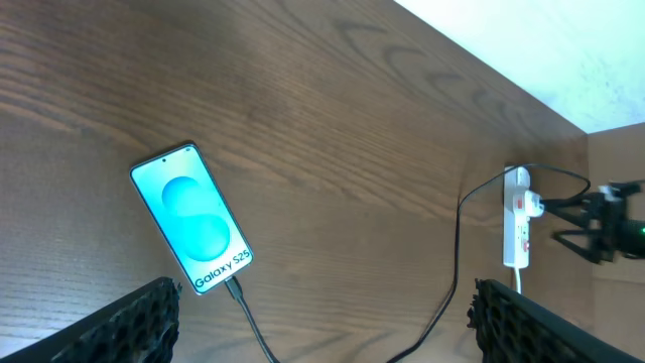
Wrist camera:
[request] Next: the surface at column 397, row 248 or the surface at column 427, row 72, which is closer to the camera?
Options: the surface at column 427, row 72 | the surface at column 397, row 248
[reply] the surface at column 397, row 248
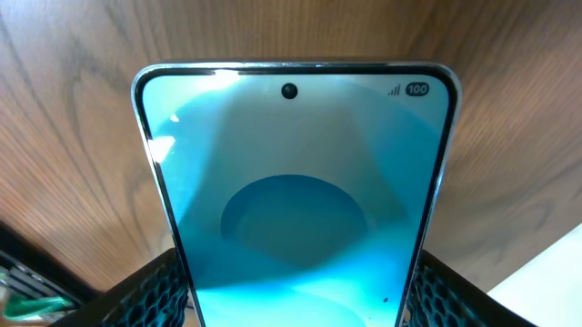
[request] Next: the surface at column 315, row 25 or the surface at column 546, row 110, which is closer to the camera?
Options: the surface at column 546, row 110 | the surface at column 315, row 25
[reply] the surface at column 315, row 25
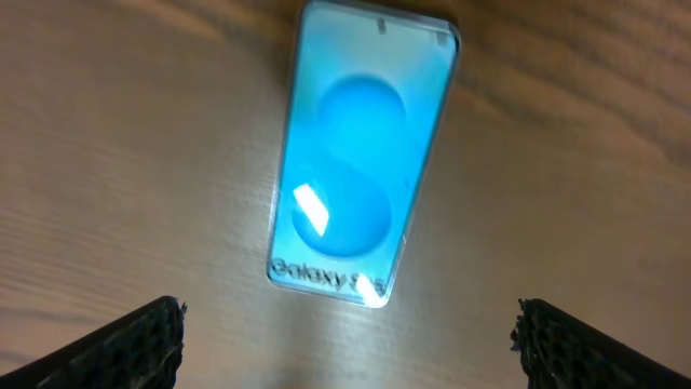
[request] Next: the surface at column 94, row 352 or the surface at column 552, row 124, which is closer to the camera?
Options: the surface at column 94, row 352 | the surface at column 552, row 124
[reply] the surface at column 94, row 352
